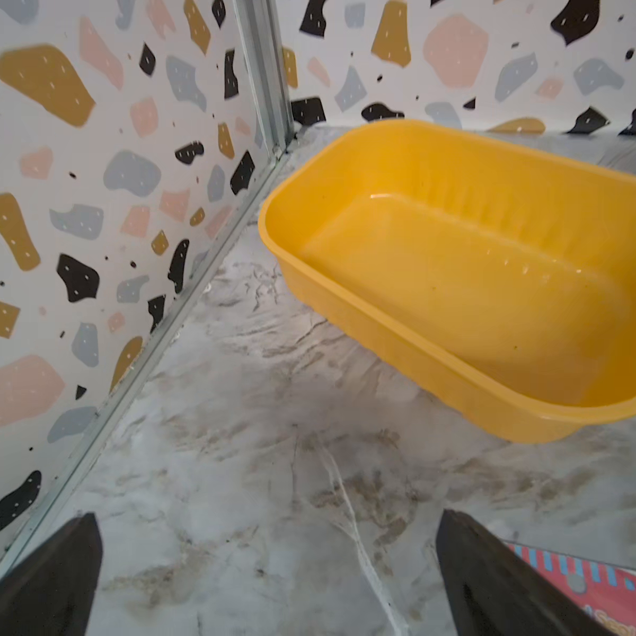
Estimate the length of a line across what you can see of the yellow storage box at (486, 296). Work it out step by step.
Actual size ~ 17.0 cm
Edges: (457, 410), (525, 148)
Apparent size = sqrt((525 - 457)**2 + (410 - 148)**2) = 271 px
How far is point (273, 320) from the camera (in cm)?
29.6
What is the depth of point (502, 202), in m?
0.263
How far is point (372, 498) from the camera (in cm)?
20.6
